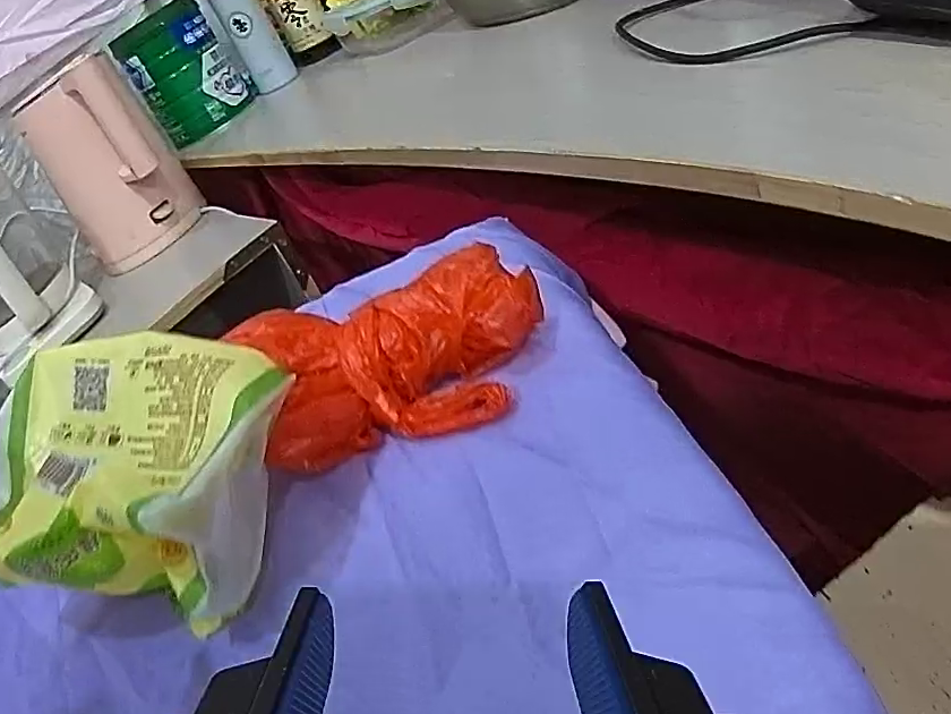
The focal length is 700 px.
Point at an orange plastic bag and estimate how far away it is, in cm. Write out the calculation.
Location: (366, 375)
Edges: (377, 297), (422, 436)
Size in the image = √((422 − 377)² + (436 − 297)²) = 146 px
Actual size ≈ 6.3 cm
Depth = focal length × actual size / size in the image = 700 × 6.3 / 146 = 30.2 cm
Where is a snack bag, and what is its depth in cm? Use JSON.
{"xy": [120, 467], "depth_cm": 23.9}
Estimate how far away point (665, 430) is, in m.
0.262
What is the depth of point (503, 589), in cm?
23.9
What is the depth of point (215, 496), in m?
0.224
